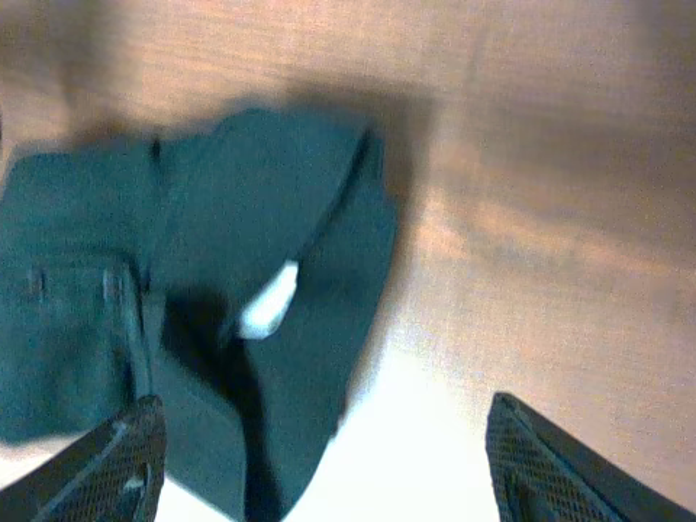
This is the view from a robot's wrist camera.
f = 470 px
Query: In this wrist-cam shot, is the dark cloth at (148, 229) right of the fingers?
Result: no
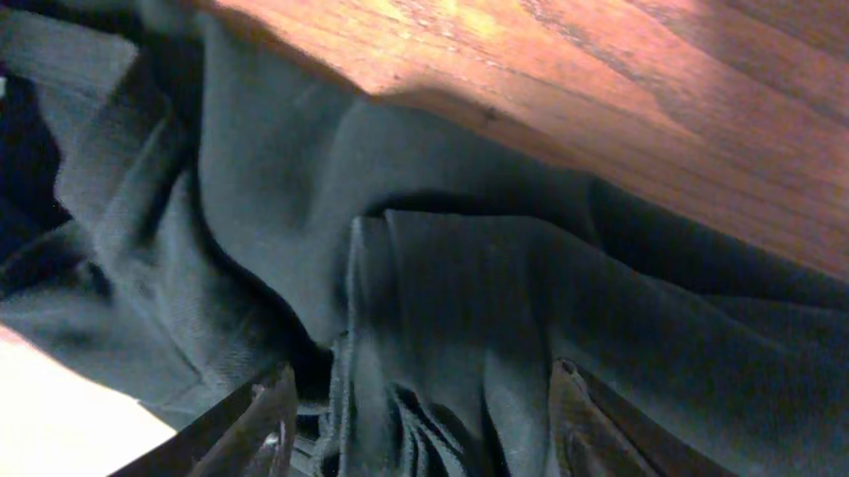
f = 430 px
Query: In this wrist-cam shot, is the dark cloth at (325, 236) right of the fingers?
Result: no
